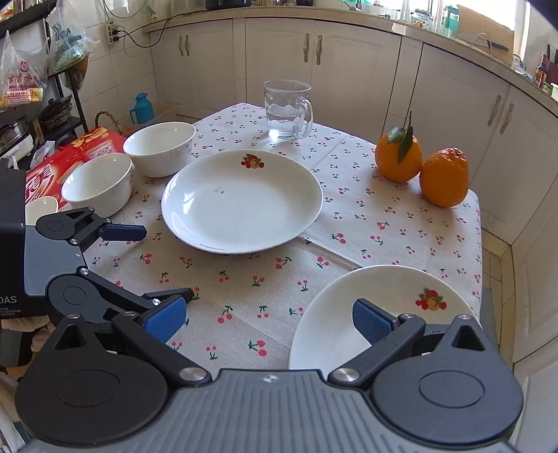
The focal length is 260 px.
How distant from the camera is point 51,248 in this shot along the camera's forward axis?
153 mm

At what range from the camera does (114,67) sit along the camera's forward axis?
118.3cm

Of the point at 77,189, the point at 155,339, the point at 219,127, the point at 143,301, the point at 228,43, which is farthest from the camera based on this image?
the point at 228,43

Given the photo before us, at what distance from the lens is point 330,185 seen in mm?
350

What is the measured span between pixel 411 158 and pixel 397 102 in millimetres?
773

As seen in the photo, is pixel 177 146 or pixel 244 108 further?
pixel 244 108

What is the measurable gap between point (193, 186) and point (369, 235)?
0.733ft

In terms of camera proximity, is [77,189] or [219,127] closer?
[77,189]

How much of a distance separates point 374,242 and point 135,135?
37.3cm

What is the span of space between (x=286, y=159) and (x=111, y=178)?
0.821ft

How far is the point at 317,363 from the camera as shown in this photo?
0.597 ft

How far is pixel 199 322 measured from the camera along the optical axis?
0.21 m

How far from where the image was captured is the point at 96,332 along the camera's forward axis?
73 mm

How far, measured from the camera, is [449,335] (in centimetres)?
6.9

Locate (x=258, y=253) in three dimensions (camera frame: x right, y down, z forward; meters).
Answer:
(-0.012, 0.015, 0.266)

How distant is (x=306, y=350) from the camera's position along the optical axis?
179 mm

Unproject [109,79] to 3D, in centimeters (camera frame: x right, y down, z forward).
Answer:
(-104.4, -103.8, 121.2)

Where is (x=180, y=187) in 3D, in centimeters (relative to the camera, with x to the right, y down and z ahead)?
(-10.9, -6.4, 29.9)

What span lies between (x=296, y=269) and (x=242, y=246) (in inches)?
2.40

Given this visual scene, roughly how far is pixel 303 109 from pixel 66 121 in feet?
4.56

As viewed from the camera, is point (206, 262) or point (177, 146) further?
point (177, 146)

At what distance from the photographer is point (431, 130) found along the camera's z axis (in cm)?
84.9

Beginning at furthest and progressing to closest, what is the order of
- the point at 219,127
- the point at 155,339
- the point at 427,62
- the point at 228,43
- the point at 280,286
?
the point at 228,43 > the point at 427,62 > the point at 219,127 > the point at 280,286 > the point at 155,339
